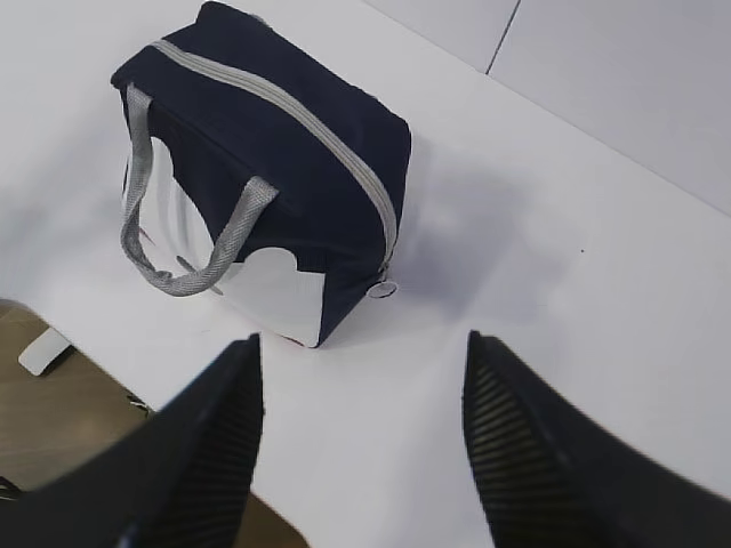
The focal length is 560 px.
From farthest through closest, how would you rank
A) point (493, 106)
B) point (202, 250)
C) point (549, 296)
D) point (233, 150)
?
point (493, 106) > point (549, 296) > point (202, 250) > point (233, 150)

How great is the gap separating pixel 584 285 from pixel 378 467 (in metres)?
0.296

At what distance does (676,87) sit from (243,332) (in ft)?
1.753

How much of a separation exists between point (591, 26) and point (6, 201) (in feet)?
2.103

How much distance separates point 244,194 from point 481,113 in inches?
17.70

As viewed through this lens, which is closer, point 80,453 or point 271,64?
point 271,64

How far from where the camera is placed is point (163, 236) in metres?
0.492

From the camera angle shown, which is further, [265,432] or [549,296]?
[549,296]

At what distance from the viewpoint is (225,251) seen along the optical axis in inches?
14.71

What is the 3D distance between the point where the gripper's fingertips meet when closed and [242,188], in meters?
0.259

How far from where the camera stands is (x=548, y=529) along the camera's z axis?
0.242 ft

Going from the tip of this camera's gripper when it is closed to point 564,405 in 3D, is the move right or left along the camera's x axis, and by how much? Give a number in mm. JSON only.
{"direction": "right", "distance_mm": 32}

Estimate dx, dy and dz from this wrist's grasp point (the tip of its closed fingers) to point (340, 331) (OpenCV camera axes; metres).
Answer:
(-0.025, 0.050, 0.414)

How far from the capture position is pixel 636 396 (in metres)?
0.547

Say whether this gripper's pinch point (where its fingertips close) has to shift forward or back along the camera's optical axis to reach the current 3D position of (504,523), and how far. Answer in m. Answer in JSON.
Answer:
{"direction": "back", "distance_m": 0.025}

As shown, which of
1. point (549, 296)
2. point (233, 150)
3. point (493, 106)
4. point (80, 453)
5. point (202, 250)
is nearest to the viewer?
point (233, 150)

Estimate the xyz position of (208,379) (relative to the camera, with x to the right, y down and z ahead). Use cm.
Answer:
(-2.7, 2.2, 9.6)

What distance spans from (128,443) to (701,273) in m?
0.694

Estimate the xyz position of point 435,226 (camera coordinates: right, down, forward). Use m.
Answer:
(0.075, -0.029, 0.616)

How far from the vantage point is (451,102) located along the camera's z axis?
2.361ft

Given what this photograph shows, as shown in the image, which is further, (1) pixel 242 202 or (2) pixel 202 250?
(2) pixel 202 250

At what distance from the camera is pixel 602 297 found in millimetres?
600

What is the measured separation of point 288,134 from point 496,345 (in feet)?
0.923

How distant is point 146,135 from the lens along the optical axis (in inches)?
15.50

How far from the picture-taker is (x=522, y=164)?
68.2 cm

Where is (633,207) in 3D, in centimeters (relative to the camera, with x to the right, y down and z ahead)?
(31.7, -5.4, 67.4)

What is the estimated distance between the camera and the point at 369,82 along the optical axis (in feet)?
2.345
